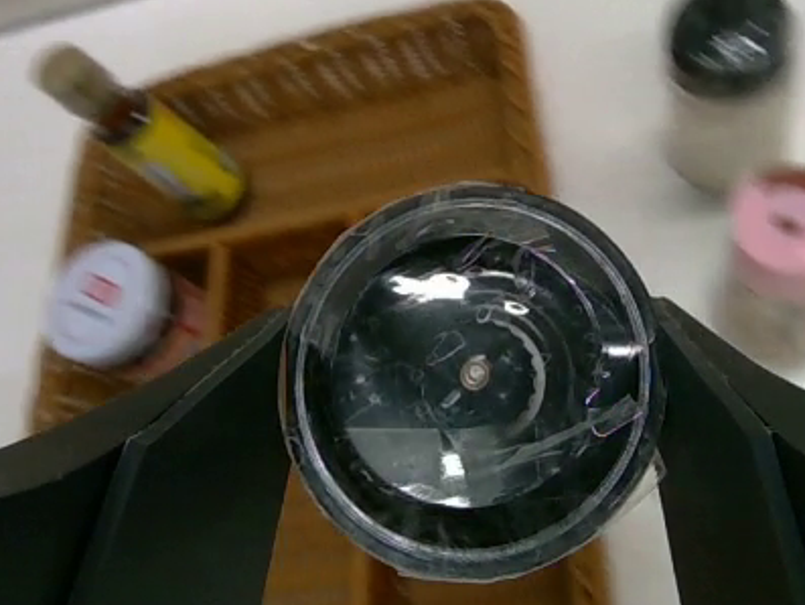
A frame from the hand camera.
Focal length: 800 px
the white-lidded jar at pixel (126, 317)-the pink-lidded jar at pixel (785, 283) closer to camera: pink-lidded jar
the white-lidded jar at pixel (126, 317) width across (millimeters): 75
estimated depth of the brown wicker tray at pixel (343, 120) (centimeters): 52
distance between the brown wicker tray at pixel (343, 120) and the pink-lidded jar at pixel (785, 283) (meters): 0.31
